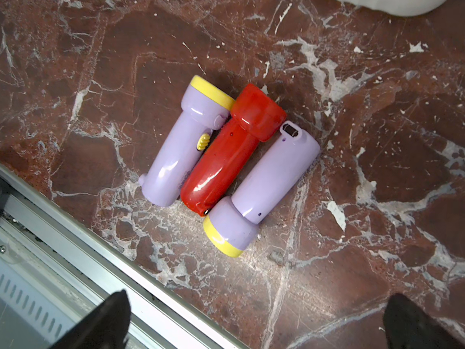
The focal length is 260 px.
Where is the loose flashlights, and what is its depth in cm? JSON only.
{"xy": [234, 159], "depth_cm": 23.3}
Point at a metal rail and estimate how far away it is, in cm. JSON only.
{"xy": [55, 211], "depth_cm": 31.0}
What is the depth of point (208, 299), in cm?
26.7
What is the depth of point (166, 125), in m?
0.28
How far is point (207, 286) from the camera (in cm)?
26.7
